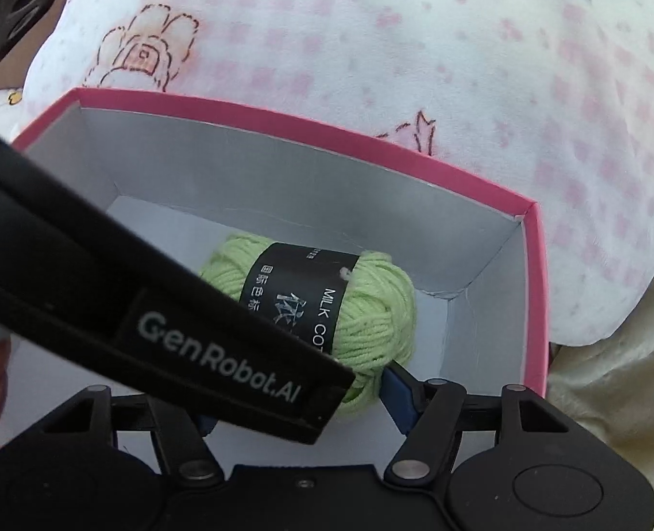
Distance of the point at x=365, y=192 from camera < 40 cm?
Yes

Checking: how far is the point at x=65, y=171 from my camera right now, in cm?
19.3 cm

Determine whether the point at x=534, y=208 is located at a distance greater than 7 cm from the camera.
Yes

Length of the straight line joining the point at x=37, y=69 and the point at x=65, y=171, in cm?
15.4 cm

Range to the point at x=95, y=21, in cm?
19.9 cm

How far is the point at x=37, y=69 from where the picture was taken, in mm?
216 mm

